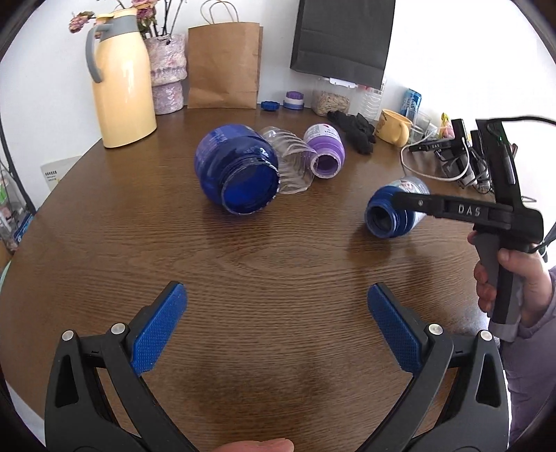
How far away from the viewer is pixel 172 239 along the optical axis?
208 millimetres

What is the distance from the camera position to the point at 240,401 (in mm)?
113

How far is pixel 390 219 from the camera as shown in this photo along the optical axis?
0.23m

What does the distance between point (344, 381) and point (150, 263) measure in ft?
0.67

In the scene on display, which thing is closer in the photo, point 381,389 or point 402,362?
point 402,362

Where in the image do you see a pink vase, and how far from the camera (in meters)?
(167,73), 0.406 meters

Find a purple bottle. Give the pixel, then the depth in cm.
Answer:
(325,151), 27.1 cm

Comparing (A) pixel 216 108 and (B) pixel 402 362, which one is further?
(A) pixel 216 108

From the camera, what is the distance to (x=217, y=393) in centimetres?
11.5

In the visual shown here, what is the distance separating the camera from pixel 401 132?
0.44 meters

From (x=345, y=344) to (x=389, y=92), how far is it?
2.527 ft

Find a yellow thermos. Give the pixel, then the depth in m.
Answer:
[122,80], 0.262 m

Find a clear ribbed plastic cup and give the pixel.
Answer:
(293, 163)

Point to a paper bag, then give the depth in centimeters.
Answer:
(224, 65), 45.6 centimeters

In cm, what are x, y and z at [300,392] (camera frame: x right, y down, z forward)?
(1.8, 12.8, 12.2)

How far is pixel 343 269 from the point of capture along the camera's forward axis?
205 mm

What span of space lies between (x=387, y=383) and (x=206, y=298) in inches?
6.90

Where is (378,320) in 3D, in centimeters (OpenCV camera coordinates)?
(5.1, 5.0, 9.1)

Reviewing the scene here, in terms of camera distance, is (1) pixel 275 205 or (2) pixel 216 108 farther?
(2) pixel 216 108

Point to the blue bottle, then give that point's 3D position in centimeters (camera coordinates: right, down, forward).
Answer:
[392, 212], at (12.3, -1.0, 20.3)

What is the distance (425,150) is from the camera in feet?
1.42

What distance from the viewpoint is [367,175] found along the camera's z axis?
344 millimetres

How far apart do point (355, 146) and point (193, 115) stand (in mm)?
406
